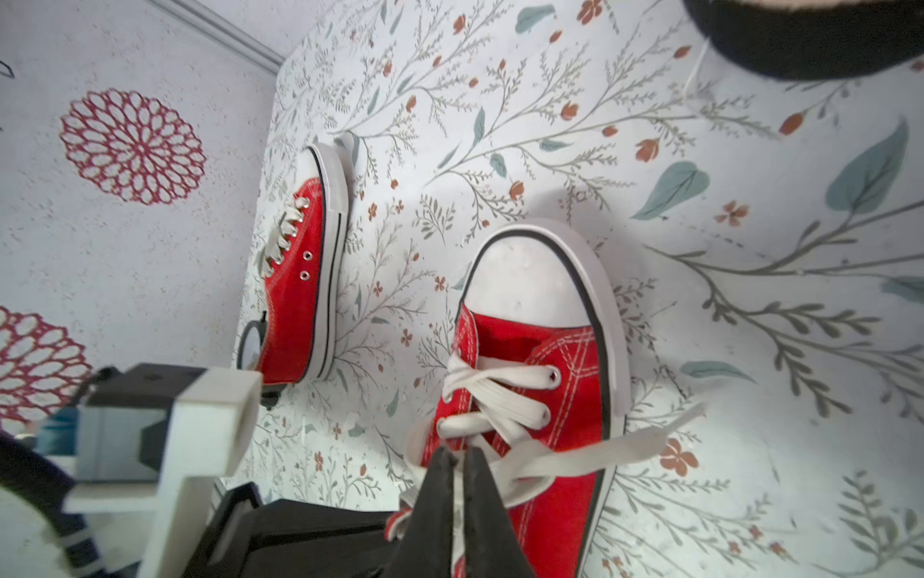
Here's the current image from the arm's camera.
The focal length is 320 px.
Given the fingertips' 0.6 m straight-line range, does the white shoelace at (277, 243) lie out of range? Nope.
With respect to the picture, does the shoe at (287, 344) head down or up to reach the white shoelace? up
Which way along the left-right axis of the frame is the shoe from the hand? left
